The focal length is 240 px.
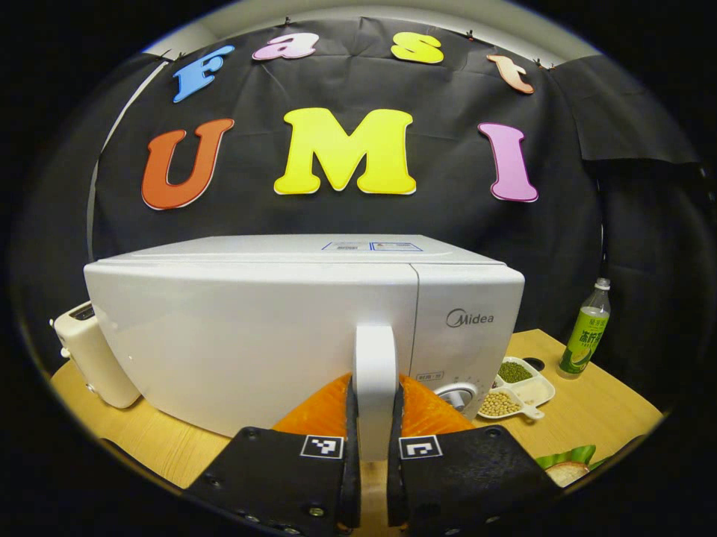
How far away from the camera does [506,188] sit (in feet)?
1.631

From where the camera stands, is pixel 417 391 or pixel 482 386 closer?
pixel 417 391

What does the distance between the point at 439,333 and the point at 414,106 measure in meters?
0.644

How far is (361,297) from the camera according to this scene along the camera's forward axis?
0.122 m

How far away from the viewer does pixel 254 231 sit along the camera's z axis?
1.652 ft

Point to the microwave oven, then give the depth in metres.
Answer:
(291, 328), 0.126 metres

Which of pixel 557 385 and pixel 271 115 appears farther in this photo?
pixel 271 115

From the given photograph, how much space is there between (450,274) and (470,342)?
52 mm

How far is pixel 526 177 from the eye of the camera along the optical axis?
0.492 m

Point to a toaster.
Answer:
(93, 358)

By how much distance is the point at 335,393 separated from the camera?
0.364 ft

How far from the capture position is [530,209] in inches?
20.04

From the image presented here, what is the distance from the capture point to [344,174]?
50.4 cm

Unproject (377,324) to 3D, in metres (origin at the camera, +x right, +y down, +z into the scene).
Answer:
(0.010, 0.034, 0.125)

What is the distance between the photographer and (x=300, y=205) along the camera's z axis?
0.509m

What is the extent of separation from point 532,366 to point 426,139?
611 mm

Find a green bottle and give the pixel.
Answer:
(586, 332)

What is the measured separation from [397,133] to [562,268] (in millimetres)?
659

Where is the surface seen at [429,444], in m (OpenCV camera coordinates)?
(0.023, 0.072, 0.060)

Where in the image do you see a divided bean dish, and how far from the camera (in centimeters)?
(518, 388), 25.4 centimeters

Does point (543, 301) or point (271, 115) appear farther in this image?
point (543, 301)
